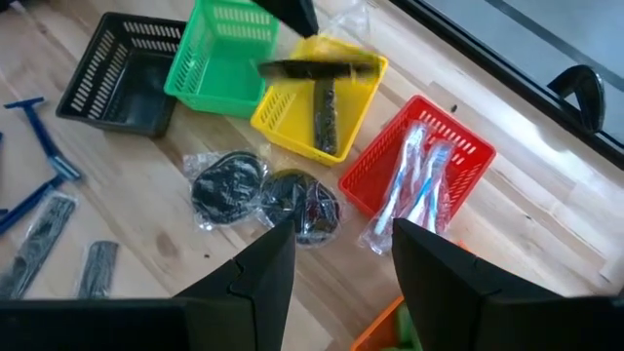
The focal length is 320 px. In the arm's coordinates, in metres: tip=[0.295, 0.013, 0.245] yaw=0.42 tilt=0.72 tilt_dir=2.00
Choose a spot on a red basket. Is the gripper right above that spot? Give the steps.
Red basket: at (363, 189)
Going straight down, the gripper lands at: (328, 275)
Error right in the image ≈ 0.043 m
Error up in the image ≈ 0.099 m
Image right, in the arm's axes = (cos(yaw), sin(yaw)) = (cos(0.42), sin(0.42)) = (0.913, 0.408)
Image up, in the arm's axes = (-sin(yaw), cos(yaw)) = (-0.408, 0.913)
Move = error right * image right + error up * image up = 0.043 * (0.913, 0.408) + 0.099 * (-0.408, 0.913) = (-0.001, 0.108) m
Goal = tip + move = (0.295, 0.013) + (-0.001, 0.108) = (0.294, 0.121) m
Distance to move = sqrt((-0.001)^2 + 0.108^2) = 0.108 m
Lined up (within 0.02 m)? 0.108 >= 0.02, so no
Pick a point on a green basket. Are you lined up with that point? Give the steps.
Green basket: at (215, 82)
Going straight down, the gripper lands at: (328, 275)
Error right in the image ≈ -0.151 m
Error up in the image ≈ 0.251 m
Image right, in the arm's axes = (cos(yaw), sin(yaw)) = (cos(0.42), sin(0.42)) = (0.913, 0.408)
Image up, in the arm's axes = (-sin(yaw), cos(yaw)) = (-0.408, 0.913)
Move = error right * image right + error up * image up = -0.151 * (0.913, 0.408) + 0.251 * (-0.408, 0.913) = (-0.240, 0.168) m
Goal = tip + move = (0.295, 0.013) + (-0.240, 0.168) = (0.055, 0.181) m
Distance to move = sqrt((-0.240)^2 + 0.168^2) = 0.293 m
Lined up (within 0.02 m)? 0.293 >= 0.02, so no
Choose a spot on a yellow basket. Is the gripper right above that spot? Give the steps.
Yellow basket: at (283, 120)
Going straight down, the gripper lands at: (328, 275)
Error right in the image ≈ -0.057 m
Error up in the image ≈ 0.193 m
Image right, in the arm's axes = (cos(yaw), sin(yaw)) = (cos(0.42), sin(0.42)) = (0.913, 0.408)
Image up, in the arm's axes = (-sin(yaw), cos(yaw)) = (-0.408, 0.913)
Move = error right * image right + error up * image up = -0.057 * (0.913, 0.408) + 0.193 * (-0.408, 0.913) = (-0.131, 0.153) m
Goal = tip + move = (0.295, 0.013) + (-0.131, 0.153) = (0.164, 0.166) m
Distance to move = sqrt((-0.131)^2 + 0.153^2) = 0.201 m
Lined up (within 0.02 m)? 0.201 >= 0.02, so no
